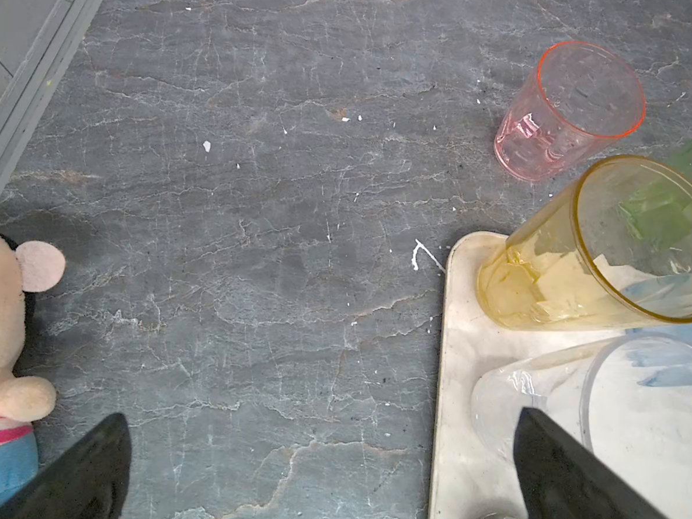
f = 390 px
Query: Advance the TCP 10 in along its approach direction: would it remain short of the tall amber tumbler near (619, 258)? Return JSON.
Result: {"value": false}
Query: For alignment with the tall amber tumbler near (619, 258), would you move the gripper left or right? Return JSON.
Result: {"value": "right"}
